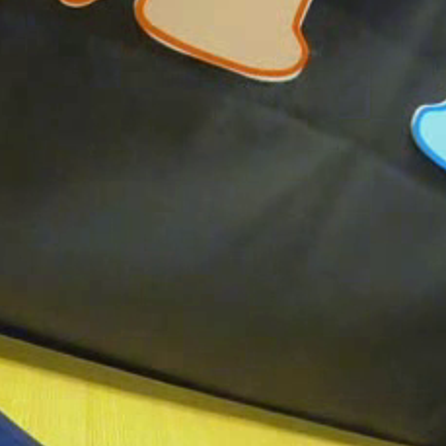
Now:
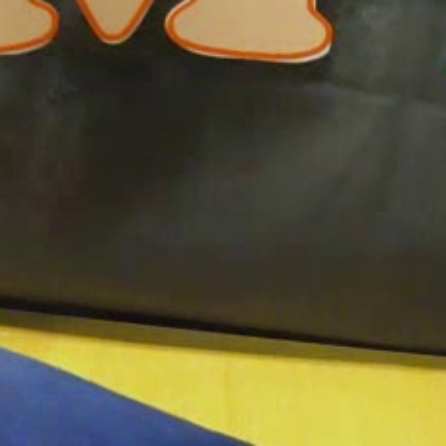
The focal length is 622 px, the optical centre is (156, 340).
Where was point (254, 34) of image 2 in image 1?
[226, 36]
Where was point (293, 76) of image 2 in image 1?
[248, 94]
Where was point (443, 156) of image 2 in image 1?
[375, 214]
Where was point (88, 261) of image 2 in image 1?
out of view
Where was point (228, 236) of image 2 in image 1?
[122, 253]
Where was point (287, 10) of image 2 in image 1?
[271, 21]
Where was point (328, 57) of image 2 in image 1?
[293, 82]
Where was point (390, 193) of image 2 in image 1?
[309, 242]
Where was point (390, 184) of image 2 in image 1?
[312, 231]
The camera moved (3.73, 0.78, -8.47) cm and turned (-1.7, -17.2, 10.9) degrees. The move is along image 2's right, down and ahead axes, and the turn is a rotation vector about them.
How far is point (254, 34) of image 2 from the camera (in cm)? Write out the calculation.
In image 1: (226, 36)
Lens distortion: too large to triangulate
Estimated depth: about 46.4 cm
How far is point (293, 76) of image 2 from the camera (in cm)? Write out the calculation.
In image 1: (248, 94)
Lens distortion: too large to triangulate
Estimated depth: about 48.8 cm
